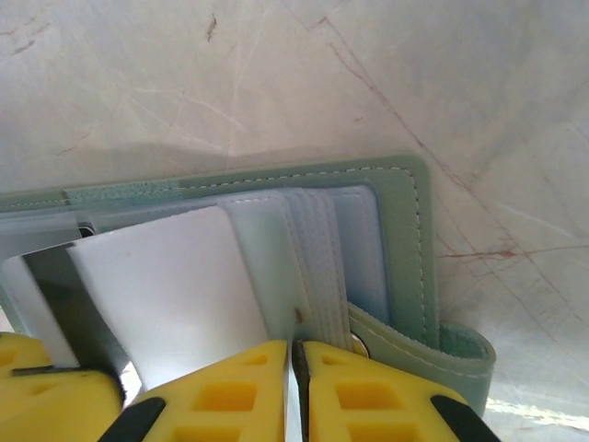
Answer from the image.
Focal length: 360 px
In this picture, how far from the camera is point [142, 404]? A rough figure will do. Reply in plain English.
Point [142, 404] appears at a camera distance of 6 centimetres.
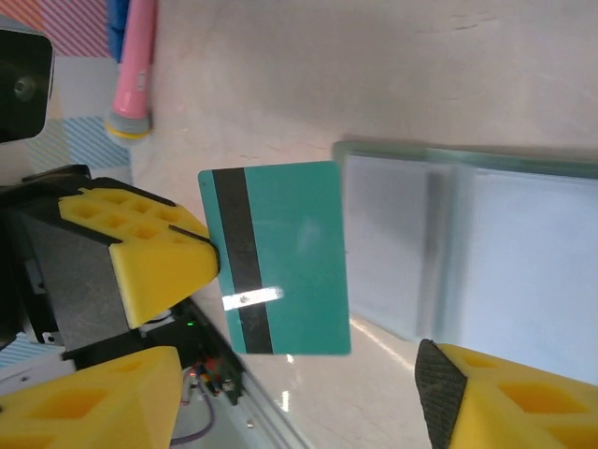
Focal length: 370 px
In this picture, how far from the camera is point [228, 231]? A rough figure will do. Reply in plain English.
Point [228, 231] appears at a camera distance of 15 centimetres.
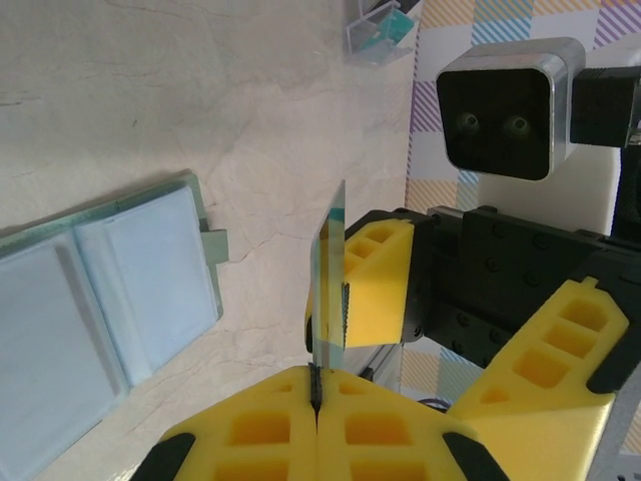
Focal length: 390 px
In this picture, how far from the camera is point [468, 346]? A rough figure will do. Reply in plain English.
Point [468, 346] appears at a camera distance of 18 centimetres.
